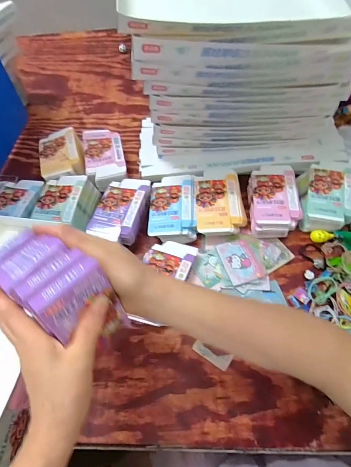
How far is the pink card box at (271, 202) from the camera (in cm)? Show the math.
Opposite edges: (274, 165), (274, 237)
Real size: about 14.7 cm
Apparent size = 237 - 165 = 72 px
Focal length: about 280 px
Depth = focal length * real size / apparent size = 280 * 14.7 / 72 = 57.2 cm
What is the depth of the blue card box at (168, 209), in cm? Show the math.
Opposite edges: (179, 175), (179, 242)
Real size: about 13.9 cm
Apparent size = 242 - 175 = 67 px
Depth = focal length * real size / apparent size = 280 * 13.9 / 67 = 58.1 cm
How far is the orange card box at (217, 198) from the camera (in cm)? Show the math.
Opposite edges: (220, 169), (220, 235)
Real size: about 13.5 cm
Apparent size = 235 - 169 = 66 px
Depth = focal length * real size / apparent size = 280 * 13.5 / 66 = 57.3 cm
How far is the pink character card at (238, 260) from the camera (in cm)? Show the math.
Opposite edges: (214, 247), (267, 280)
Real size: about 11.8 cm
Apparent size = sqrt((267 - 214)^2 + (280 - 247)^2) = 62 px
Depth = focal length * real size / apparent size = 280 * 11.8 / 62 = 53.3 cm
